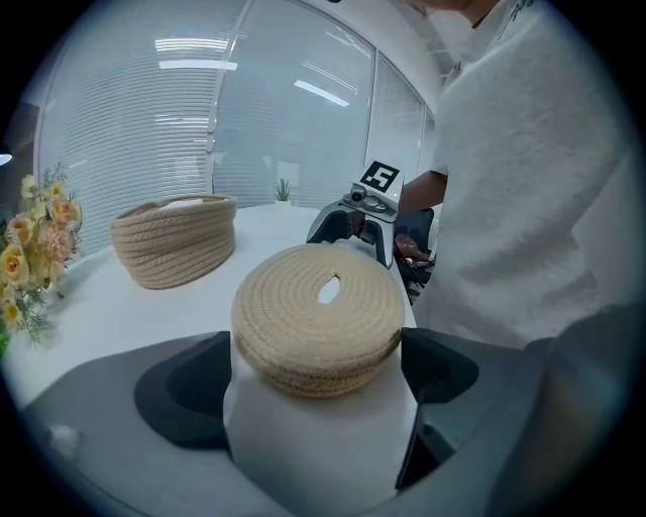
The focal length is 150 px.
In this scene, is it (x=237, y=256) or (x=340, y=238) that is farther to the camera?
(x=340, y=238)

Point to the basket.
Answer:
(173, 241)

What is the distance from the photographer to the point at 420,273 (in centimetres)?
112.2

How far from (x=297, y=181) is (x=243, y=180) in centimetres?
32.4

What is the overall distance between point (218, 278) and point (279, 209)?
1.590 feet

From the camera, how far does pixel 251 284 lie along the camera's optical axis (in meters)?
0.132

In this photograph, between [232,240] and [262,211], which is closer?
[232,240]

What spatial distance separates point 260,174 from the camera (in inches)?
29.17

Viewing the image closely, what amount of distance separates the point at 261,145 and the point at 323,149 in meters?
0.408

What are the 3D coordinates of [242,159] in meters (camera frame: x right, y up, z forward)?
(-0.414, 0.513, 0.651)

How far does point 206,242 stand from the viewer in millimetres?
164

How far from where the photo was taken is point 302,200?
961 mm

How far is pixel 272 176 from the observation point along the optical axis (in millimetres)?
781

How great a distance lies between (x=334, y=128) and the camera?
0.854 metres

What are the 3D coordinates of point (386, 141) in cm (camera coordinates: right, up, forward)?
(59.0, 109.5, 116.5)

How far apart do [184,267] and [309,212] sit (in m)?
0.574

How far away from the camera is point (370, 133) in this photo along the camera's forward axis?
1.033 meters

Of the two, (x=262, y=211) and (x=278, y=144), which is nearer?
(x=262, y=211)
